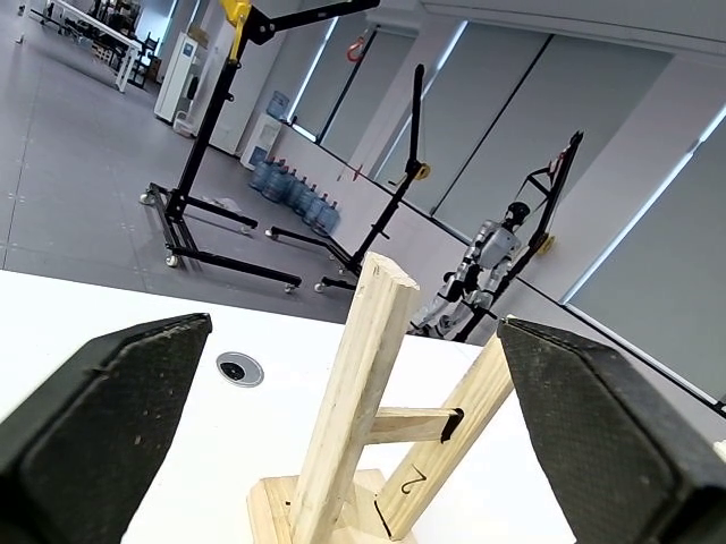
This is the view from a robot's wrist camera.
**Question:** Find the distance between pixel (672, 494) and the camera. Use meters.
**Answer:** 0.062 m

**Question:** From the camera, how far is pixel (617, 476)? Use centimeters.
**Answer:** 6.5 cm

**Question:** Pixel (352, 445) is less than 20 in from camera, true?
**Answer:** yep

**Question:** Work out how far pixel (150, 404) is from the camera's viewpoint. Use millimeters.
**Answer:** 75 mm

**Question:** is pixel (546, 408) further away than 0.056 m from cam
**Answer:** yep

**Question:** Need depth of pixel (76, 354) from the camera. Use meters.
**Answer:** 0.064 m

